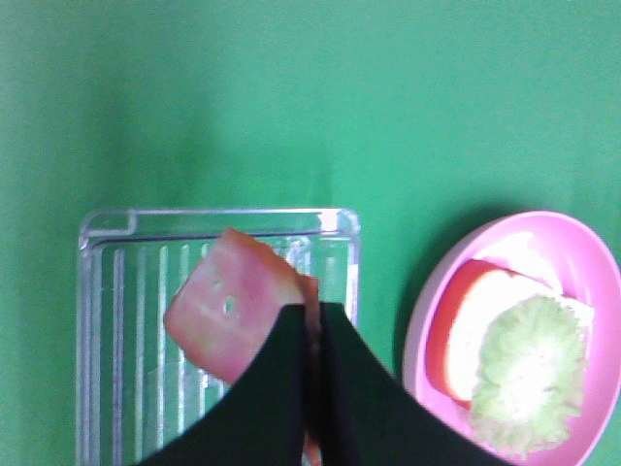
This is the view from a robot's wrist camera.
point (343,16) camera depth: 293 millimeters
range to point (568,280): 385 millimeters
real distance point (343,16) to point (496,267): 198 millimeters
